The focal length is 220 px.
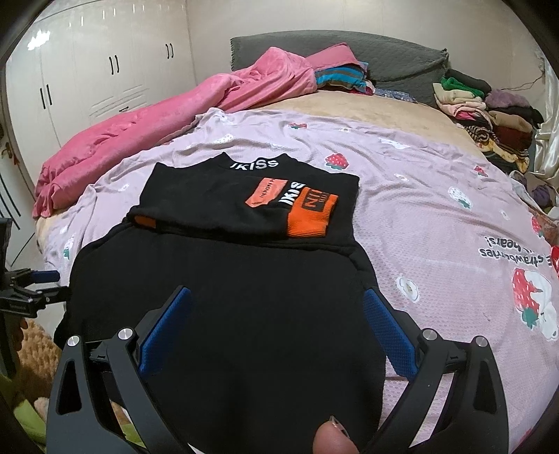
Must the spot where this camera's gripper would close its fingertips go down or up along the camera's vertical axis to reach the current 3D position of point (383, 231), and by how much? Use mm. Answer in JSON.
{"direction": "up", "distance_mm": 34}

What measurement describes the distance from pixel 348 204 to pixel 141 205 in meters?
0.344

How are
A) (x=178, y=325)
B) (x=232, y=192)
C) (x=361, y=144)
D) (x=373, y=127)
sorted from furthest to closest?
(x=373, y=127), (x=361, y=144), (x=232, y=192), (x=178, y=325)

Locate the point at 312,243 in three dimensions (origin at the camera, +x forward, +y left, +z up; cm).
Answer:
(25.0, -4.1, -1.6)

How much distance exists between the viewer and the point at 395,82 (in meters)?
1.338

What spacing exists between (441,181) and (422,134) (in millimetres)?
458

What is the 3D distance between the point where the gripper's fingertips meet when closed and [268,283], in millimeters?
92

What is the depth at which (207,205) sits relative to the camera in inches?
11.96

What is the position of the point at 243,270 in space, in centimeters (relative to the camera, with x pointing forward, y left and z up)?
(23.3, 3.8, -4.6)

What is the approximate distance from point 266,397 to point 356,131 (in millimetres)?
649

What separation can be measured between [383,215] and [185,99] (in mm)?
847

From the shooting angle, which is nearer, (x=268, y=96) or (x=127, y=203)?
(x=127, y=203)

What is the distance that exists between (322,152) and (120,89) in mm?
2309

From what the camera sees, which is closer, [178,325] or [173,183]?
[178,325]

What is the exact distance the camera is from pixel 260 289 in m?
0.213

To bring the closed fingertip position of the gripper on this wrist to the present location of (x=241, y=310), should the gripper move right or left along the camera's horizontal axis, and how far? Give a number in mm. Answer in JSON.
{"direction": "left", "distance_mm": 36}

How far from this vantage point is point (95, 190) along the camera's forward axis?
43.4cm

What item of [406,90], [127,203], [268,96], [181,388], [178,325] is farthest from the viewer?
[406,90]

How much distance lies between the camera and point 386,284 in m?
0.206

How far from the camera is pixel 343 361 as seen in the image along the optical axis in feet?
0.491

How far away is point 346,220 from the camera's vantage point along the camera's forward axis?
27.2cm

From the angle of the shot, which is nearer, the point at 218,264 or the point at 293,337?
the point at 293,337

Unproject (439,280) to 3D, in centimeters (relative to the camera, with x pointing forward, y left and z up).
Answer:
(20.1, -19.7, -6.1)

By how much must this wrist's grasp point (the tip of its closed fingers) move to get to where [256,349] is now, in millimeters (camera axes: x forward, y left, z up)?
(37, 20, -68)

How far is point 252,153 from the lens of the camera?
45.9 centimetres

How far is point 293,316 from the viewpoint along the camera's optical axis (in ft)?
0.617

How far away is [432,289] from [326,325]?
0.449 ft
